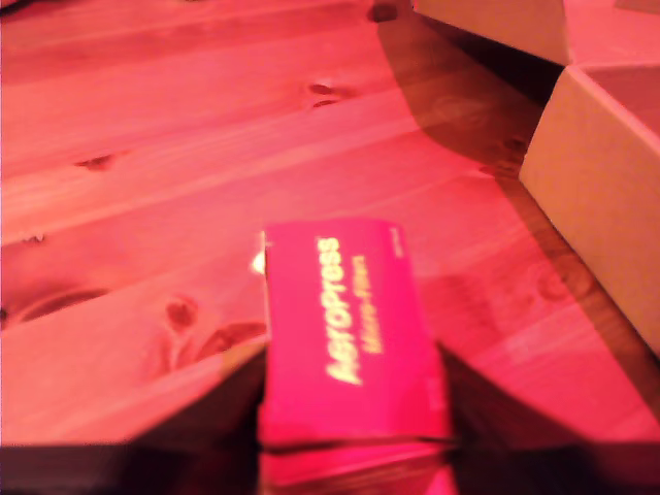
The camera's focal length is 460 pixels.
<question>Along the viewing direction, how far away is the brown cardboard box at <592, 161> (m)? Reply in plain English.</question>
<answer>About 0.209m.</answer>
